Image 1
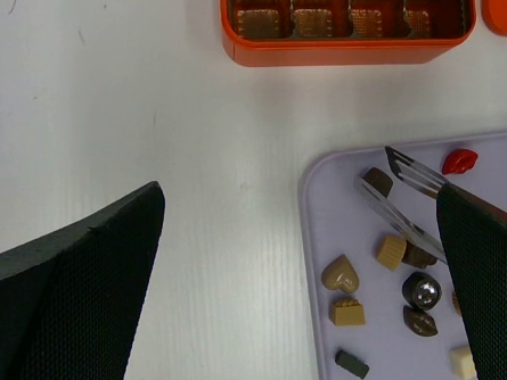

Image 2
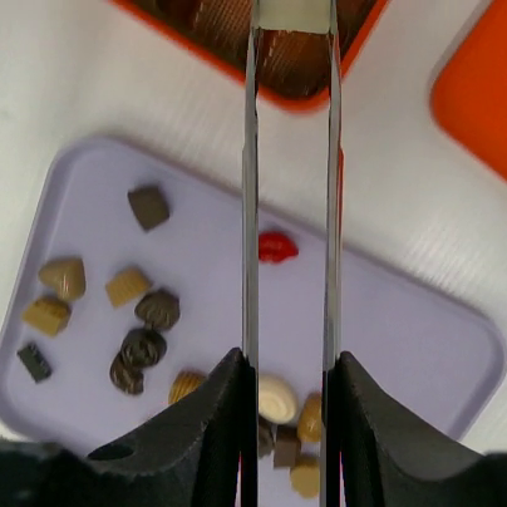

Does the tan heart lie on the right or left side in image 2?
Left.
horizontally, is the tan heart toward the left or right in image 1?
Right.
